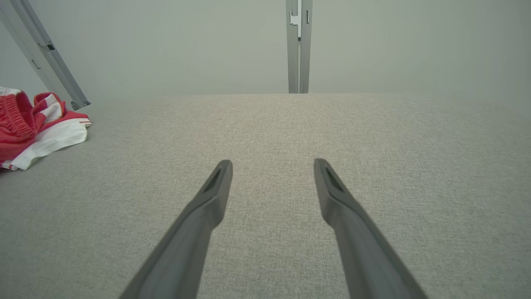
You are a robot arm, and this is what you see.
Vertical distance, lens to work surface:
8 in
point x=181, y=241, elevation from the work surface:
6 in
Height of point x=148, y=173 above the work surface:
0 in
